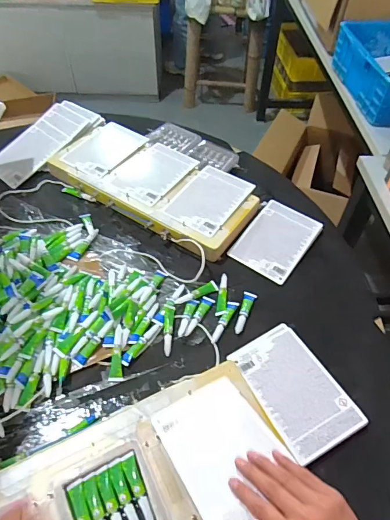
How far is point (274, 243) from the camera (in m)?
0.734
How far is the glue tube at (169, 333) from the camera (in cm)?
61.2
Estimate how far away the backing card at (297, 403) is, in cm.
55.4
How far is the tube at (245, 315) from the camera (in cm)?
63.7
